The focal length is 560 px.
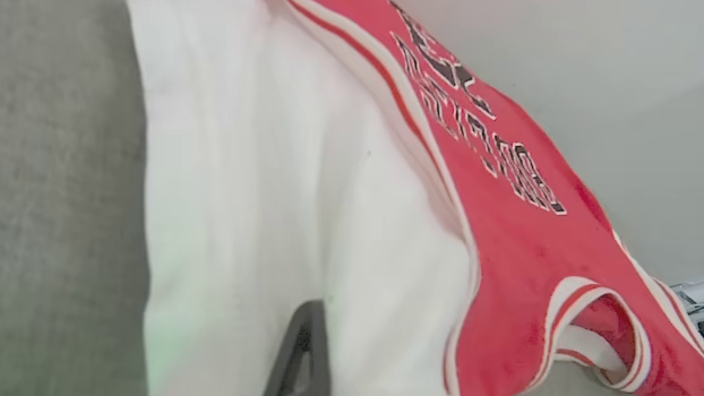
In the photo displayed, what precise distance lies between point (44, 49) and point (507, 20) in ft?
1.452

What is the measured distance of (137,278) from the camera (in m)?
0.146

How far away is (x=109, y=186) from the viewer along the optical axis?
0.152m

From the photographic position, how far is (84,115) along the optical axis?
0.512 ft

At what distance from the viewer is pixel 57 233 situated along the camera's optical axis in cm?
13.7

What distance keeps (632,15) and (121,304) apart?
1.750 feet

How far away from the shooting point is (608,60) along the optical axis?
0.573 metres

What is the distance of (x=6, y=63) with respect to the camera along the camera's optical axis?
0.146 metres

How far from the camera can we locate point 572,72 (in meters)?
0.582

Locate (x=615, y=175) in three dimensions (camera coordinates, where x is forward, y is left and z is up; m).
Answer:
(0.762, -0.350, 0.028)

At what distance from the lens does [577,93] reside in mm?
610

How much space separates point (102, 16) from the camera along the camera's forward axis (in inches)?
6.91

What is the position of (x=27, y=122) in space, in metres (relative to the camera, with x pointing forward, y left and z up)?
(0.144, 0.085, 0.020)

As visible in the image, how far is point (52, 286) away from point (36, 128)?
4.4cm

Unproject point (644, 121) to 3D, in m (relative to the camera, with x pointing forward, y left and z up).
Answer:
(0.659, -0.335, 0.087)
